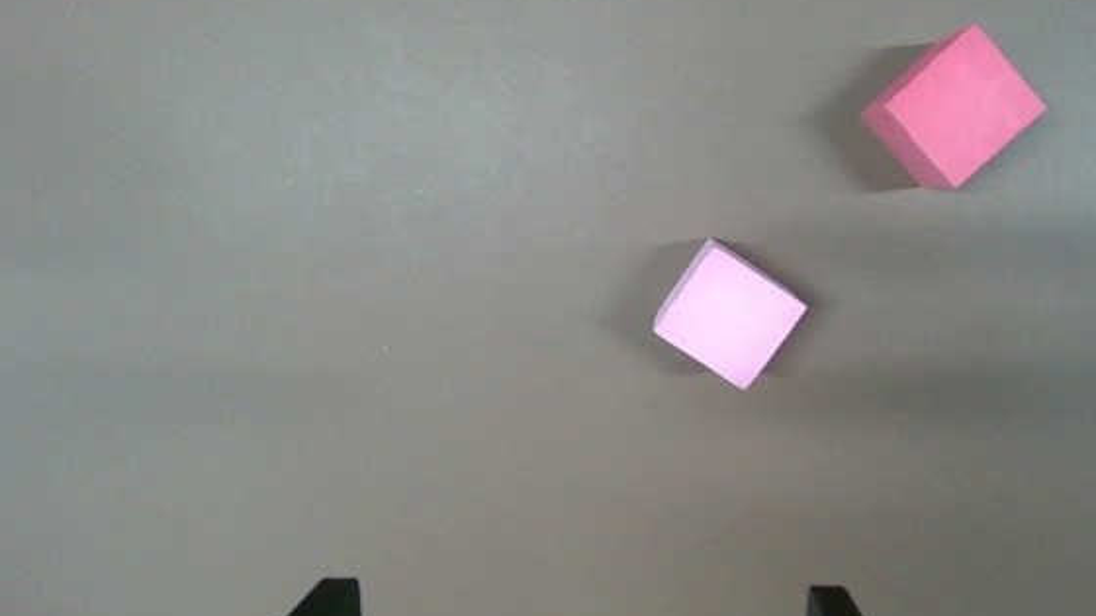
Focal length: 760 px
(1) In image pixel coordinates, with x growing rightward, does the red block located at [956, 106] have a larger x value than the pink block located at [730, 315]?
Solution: yes
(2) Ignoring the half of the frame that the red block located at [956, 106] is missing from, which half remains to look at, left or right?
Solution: right
